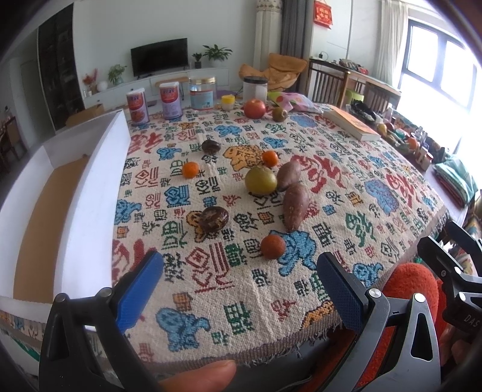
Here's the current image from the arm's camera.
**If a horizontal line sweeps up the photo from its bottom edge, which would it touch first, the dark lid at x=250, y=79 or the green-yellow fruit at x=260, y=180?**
the green-yellow fruit

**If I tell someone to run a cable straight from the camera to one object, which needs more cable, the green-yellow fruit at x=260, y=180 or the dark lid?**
the dark lid

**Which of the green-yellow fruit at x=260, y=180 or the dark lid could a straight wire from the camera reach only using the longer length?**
the dark lid

